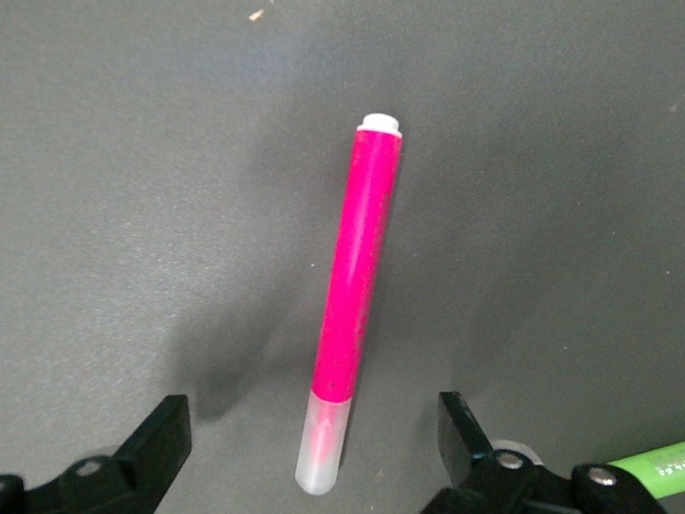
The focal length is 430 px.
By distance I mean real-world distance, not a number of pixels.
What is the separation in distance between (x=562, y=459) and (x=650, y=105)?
0.465ft

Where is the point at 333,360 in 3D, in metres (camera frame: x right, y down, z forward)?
(-0.003, 0.036, 0.147)

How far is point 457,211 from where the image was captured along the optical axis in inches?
6.17

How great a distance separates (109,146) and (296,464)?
134mm

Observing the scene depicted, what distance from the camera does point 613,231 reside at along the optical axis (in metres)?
0.162

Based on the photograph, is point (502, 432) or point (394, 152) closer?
point (394, 152)

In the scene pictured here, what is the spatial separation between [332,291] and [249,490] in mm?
87

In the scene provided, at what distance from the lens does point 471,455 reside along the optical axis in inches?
4.49

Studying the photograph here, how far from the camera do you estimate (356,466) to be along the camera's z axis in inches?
6.54

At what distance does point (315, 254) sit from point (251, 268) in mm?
24

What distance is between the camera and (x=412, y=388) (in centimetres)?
16.4

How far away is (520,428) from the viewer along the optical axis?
16.9 centimetres

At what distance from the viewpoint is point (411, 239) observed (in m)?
0.157

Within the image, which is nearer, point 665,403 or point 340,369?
point 340,369

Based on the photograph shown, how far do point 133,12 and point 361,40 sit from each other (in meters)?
0.077

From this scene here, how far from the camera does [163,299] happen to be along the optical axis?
0.501 feet

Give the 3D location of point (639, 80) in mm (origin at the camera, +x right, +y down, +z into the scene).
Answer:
(109, -65, 156)

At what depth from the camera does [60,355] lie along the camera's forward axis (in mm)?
152

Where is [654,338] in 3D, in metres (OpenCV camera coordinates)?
(0.125, 0.033, 0.168)

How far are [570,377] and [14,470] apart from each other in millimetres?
215
